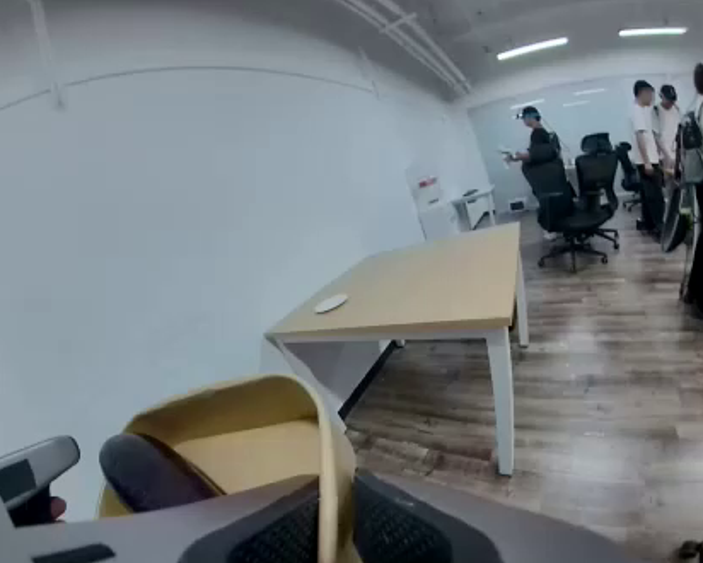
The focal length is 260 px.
Operator: How far into the scene is the surface at (241, 241), counting from the camera, in centimeters? Spell it out.
Robot: One hundred thirteen centimetres
Operator: How far off is the surface at (560, 268) from whoever took this picture, in centimeters? Spell it out.
Robot: One hundred ninety-seven centimetres
Operator: Calculate the distance from the surface at (466, 150) to the surface at (251, 226). [centimeters] Spell it out.
Robot: Four hundred twenty-six centimetres
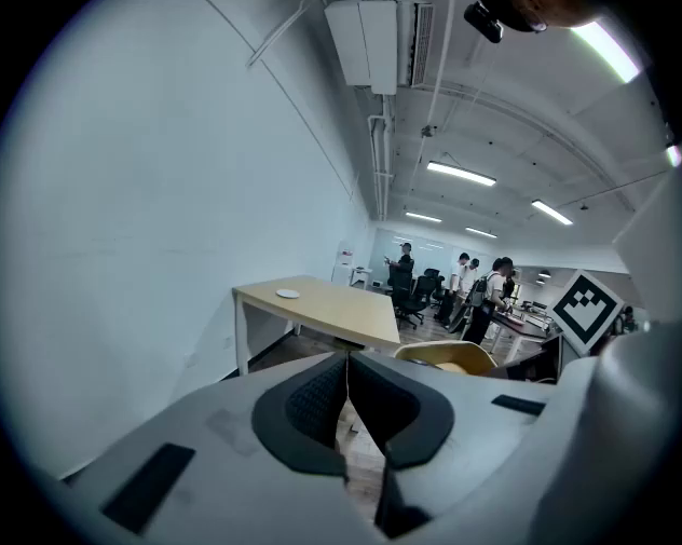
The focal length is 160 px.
Operator: How far into the scene is the surface at (283, 304), counting from the camera, in centimeters? Spell it out.
Robot: Eighty-six centimetres
Operator: How far off is the surface at (425, 284) from whoever took this picture, in centimeters? Spell it out.
Robot: Two hundred seventy-four centimetres
Operator: Calculate the distance from the surface at (353, 214) to the surface at (417, 195). [centimeters] Spell it out.
Robot: Two hundred seventy-eight centimetres
